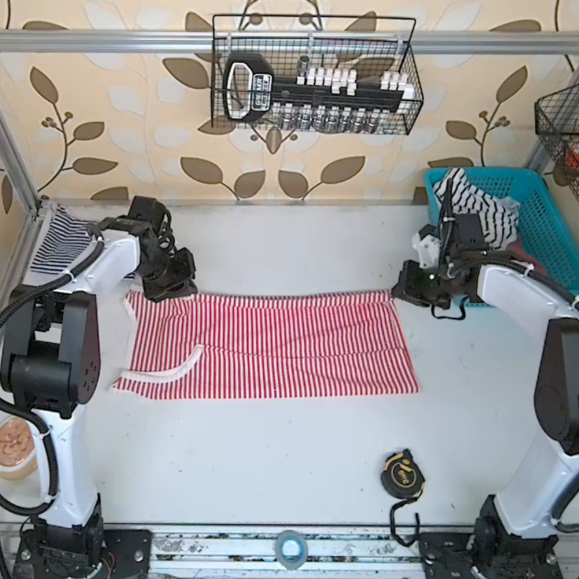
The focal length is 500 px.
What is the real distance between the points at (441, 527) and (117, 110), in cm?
97.0
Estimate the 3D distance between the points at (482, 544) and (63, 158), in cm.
107.7
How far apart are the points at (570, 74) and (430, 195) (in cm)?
34.7
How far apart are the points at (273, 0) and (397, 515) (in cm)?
89.0
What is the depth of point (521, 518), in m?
0.620
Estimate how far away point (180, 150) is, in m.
1.151
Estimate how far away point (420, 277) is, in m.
0.865
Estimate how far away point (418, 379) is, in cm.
93.7
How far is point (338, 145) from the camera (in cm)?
113.6
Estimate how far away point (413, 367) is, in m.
0.956
